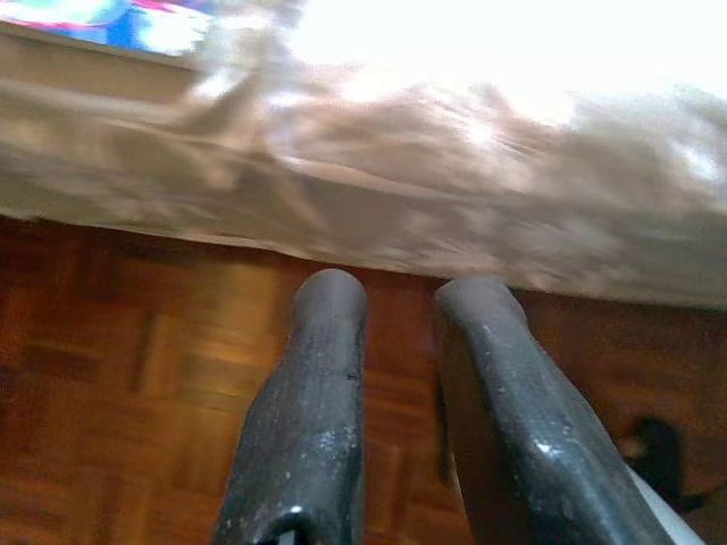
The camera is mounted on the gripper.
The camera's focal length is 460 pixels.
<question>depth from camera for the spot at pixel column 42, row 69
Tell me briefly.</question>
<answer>Approximately 28.1 cm.</answer>
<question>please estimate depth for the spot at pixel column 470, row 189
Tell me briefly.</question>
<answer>Somewhere near 29.9 cm.</answer>
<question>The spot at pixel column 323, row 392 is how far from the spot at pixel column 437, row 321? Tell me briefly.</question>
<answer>4.6 cm or so.</answer>
